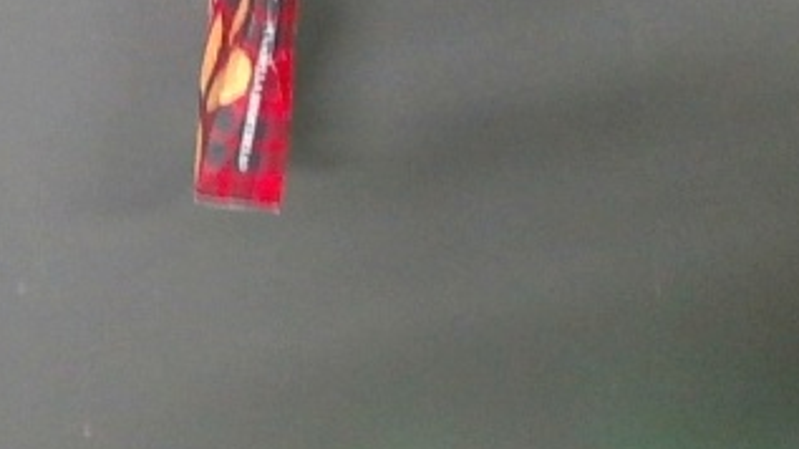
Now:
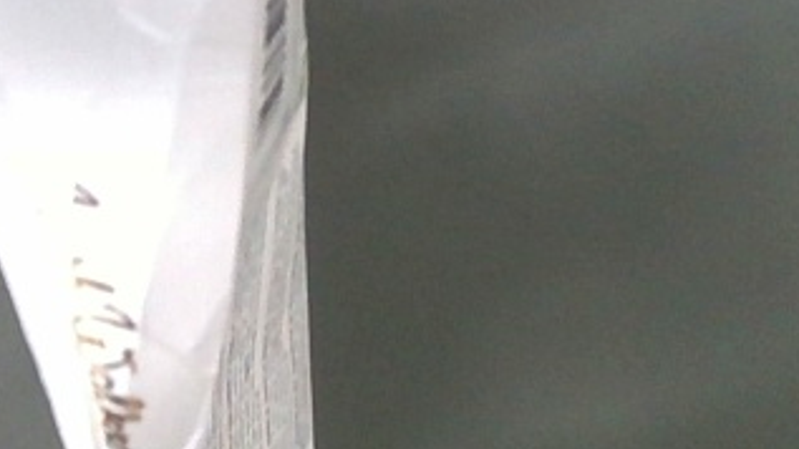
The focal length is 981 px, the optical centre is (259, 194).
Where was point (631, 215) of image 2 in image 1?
out of view
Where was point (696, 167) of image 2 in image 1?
out of view
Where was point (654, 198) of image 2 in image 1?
out of view
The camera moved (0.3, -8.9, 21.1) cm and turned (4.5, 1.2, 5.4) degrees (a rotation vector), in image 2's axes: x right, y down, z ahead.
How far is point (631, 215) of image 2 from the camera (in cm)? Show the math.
Match in image 1: out of view, so can't triangulate
Depth ≈ 32.1 cm
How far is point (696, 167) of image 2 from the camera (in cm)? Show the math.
Match in image 1: out of view, so can't triangulate
Depth ≈ 31.6 cm
